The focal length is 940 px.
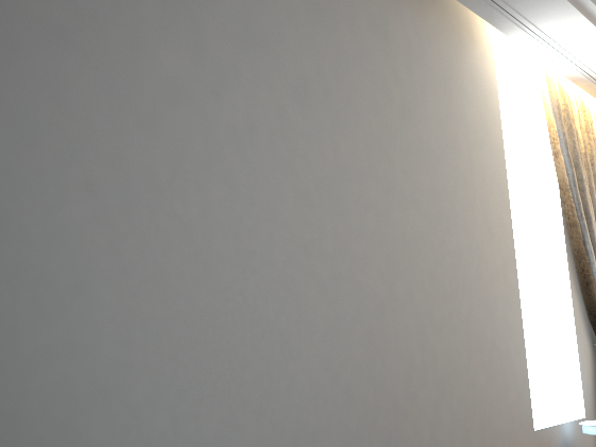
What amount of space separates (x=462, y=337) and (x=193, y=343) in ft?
9.64

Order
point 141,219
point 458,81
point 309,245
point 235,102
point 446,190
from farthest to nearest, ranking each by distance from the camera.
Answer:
1. point 458,81
2. point 446,190
3. point 309,245
4. point 235,102
5. point 141,219

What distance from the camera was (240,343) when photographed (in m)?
4.64

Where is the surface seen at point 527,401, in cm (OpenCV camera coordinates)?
(187, 146, 762)

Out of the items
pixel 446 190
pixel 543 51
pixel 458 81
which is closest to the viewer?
pixel 446 190

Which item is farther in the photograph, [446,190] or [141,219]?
[446,190]

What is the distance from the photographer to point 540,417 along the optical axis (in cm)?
902

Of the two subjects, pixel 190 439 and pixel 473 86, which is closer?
pixel 190 439

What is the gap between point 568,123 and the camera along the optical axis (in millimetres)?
9306

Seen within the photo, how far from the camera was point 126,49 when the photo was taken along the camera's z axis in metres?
4.26

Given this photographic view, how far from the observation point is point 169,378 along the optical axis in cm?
419

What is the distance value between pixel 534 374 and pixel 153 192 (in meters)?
5.87

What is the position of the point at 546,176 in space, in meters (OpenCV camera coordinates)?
(2.47, -0.46, 9.21)

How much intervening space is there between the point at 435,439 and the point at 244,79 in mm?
2750

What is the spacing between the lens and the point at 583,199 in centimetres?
925

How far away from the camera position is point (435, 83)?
7.01 metres

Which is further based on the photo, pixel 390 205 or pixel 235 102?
pixel 390 205

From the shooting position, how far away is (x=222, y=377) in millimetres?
4491

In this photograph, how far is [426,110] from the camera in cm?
682

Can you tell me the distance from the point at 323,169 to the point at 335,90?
1.84ft

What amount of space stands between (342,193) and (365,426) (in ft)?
4.49

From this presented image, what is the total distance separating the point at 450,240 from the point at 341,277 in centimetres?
161

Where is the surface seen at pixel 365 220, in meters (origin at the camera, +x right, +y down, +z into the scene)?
(0.42, -0.02, 5.84)
